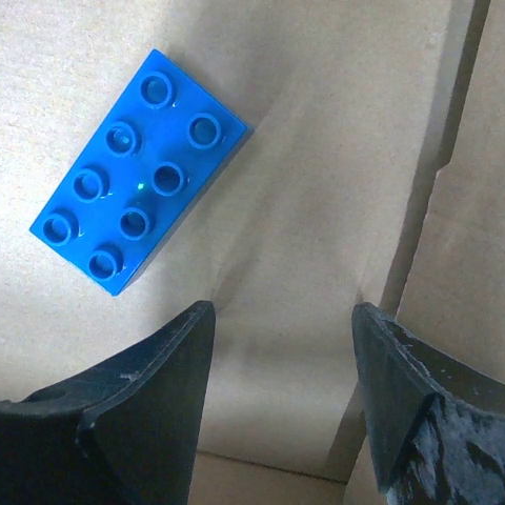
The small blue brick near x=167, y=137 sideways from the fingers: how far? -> Left by 32 mm.
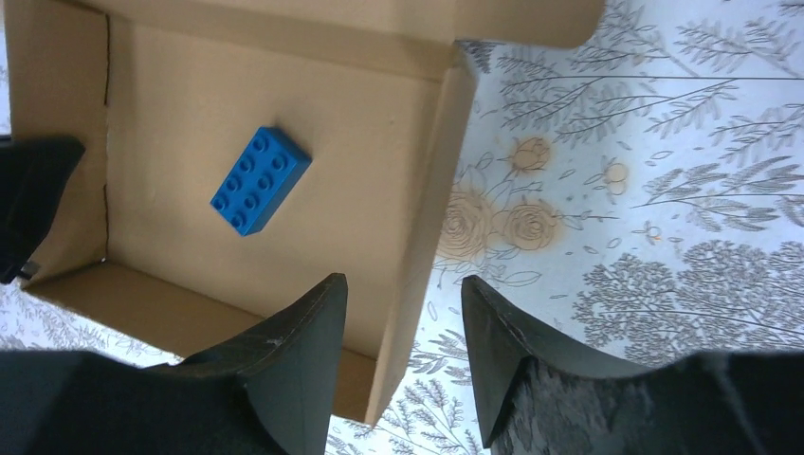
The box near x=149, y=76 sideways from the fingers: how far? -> Left by 174 mm.
